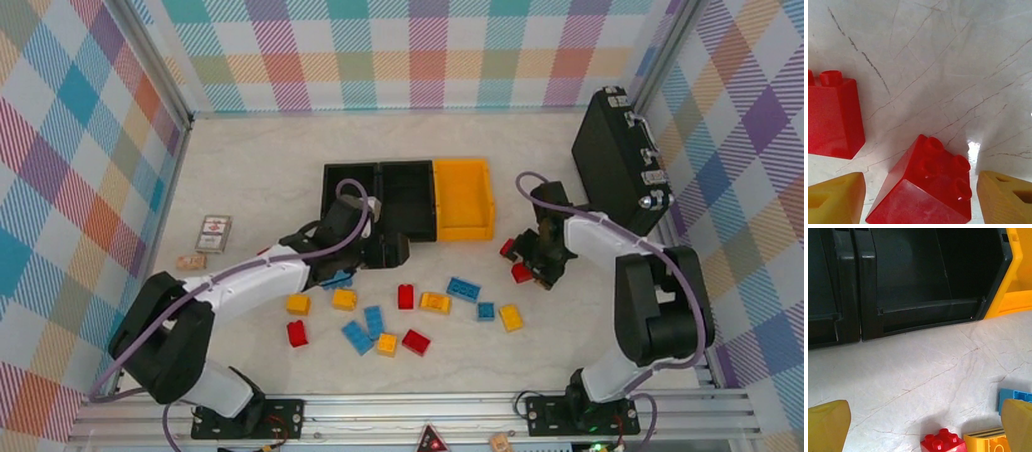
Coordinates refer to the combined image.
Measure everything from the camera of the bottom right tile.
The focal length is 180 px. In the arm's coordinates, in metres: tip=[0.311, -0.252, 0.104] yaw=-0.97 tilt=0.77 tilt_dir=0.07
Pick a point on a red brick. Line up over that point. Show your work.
Red brick: at (941, 441)
Where the gripper would land: (884, 394)
Gap right in the image ≈ 0.045 m
Gap up in the image ≈ -0.041 m
Image right, in the arm's axes = (cos(yaw), sin(yaw)) = (cos(-0.97), sin(-0.97)) = (0.565, -0.825)
Image up, in the arm's axes = (-sin(yaw), cos(yaw)) = (0.825, 0.565)
Move = gap right * image right + gap up * image up = 0.045 * (0.565, -0.825) + (-0.041) * (0.825, 0.565) = (-0.008, -0.060) m
New position = tip + move = (0.311, -0.252) + (-0.008, -0.060) = (0.303, -0.312) m
Length of the move = sqrt((-0.008)^2 + (-0.060)^2) = 0.061 m
Already lined up (within 0.02 m)? 0.061 >= 0.02, so no
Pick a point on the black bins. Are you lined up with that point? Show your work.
Black bins: at (917, 284)
Where the gripper would land: (884, 394)
Gap right in the image ≈ 0.029 m
Gap up in the image ≈ 0.112 m
Image right, in the arm's axes = (cos(yaw), sin(yaw)) = (cos(-0.97), sin(-0.97)) = (0.565, -0.825)
Image up, in the arm's axes = (-sin(yaw), cos(yaw)) = (0.825, 0.565)
Move = gap right * image right + gap up * image up = 0.029 * (0.565, -0.825) + 0.112 * (0.825, 0.565) = (0.109, 0.039) m
New position = tip + move = (0.311, -0.252) + (0.109, 0.039) = (0.420, -0.213) m
Length of the move = sqrt(0.109^2 + 0.039^2) = 0.116 m
Lined up (within 0.02 m)? 0.116 >= 0.02, so no
